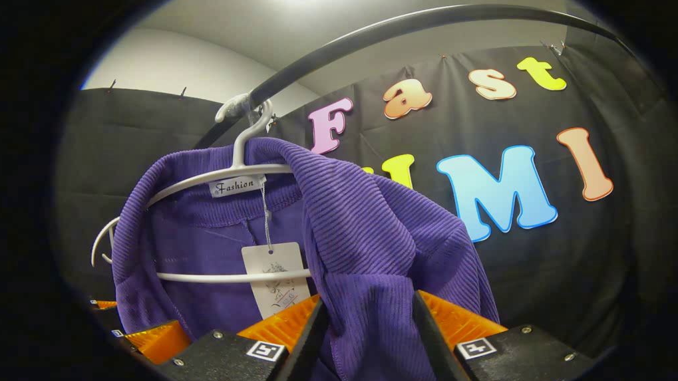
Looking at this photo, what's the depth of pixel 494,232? 0.490 meters from the camera.
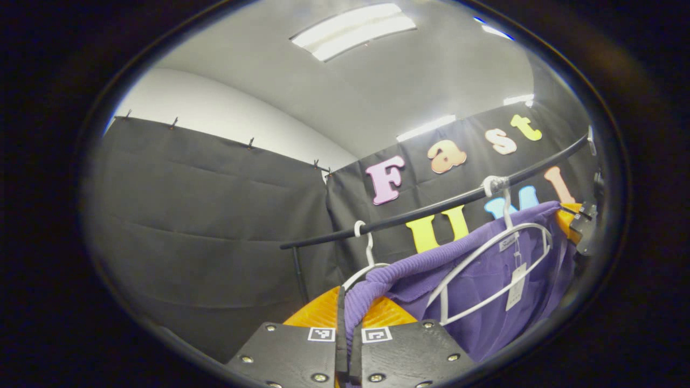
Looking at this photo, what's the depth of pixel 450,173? 0.897 meters from the camera.
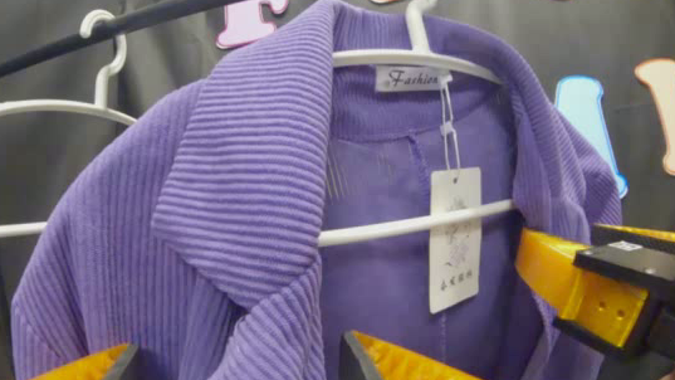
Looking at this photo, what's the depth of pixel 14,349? 0.126 meters from the camera.
